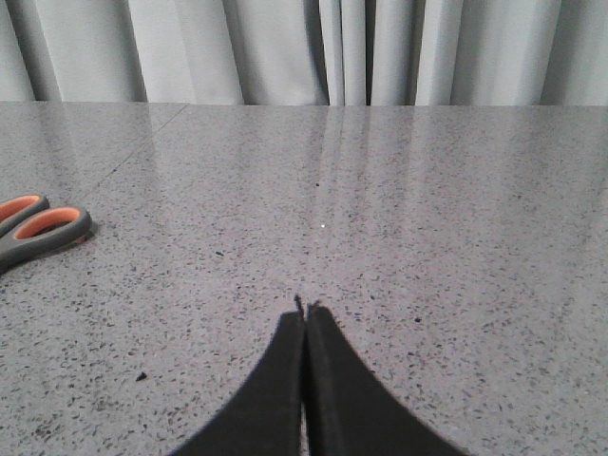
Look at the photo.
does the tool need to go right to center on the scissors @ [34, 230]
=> No.
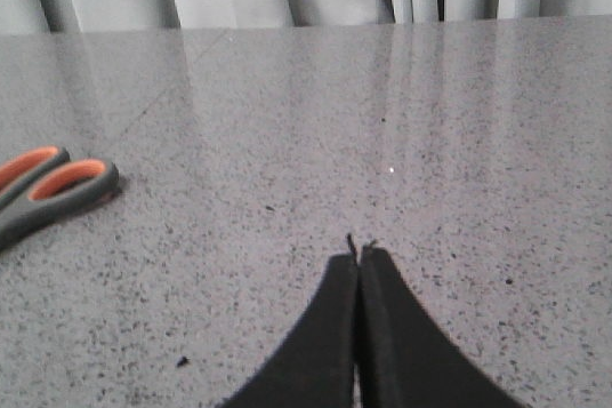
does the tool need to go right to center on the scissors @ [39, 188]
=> No.
